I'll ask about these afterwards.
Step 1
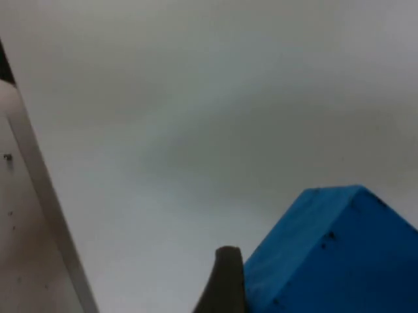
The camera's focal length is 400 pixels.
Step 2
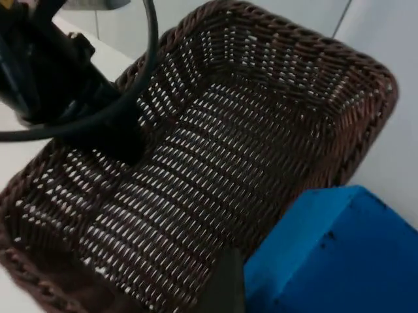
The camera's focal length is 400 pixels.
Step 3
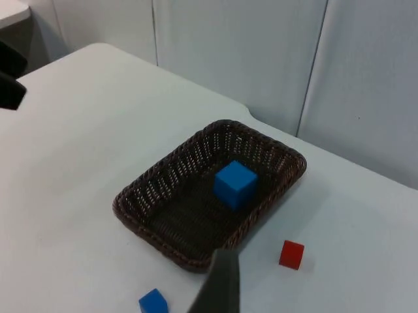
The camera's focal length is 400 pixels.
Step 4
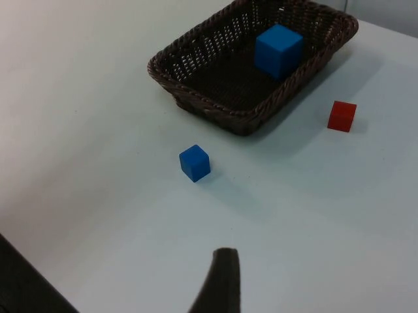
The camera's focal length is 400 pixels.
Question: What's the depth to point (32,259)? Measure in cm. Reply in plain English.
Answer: Point (32,259) has a depth from the camera of 44.4 cm.

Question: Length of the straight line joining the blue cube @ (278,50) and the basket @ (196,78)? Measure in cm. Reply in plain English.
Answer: The vector from the blue cube @ (278,50) to the basket @ (196,78) has a length of 13.1 cm.

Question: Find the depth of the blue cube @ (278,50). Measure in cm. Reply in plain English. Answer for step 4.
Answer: The range from the camera to the blue cube @ (278,50) is 57.4 cm.

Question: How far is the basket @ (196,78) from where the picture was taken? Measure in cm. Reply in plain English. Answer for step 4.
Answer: Along the camera's viewing axis, the basket @ (196,78) is 62.0 cm out.

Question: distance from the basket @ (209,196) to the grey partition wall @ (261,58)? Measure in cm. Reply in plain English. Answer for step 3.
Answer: The actual distance between the basket @ (209,196) and the grey partition wall @ (261,58) is close to 30.5 cm.

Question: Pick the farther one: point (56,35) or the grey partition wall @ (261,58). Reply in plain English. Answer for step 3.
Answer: Of point (56,35) and the grey partition wall @ (261,58), the more remote from the camera is point (56,35).

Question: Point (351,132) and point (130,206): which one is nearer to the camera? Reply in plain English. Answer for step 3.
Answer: Comparing point (351,132) with point (130,206), the nearer to the camera is point (130,206).

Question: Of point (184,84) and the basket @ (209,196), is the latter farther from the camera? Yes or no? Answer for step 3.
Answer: No.

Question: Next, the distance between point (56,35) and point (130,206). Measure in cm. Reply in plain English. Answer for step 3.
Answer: The 3D distance between point (56,35) and point (130,206) comes to 84.1 cm.

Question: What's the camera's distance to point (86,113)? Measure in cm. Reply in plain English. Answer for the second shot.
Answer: Relative to the camera, point (86,113) sits at a depth of 28.4 cm.

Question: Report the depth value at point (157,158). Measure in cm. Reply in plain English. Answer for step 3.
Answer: The distance between the lens and point (157,158) is 76.8 cm.

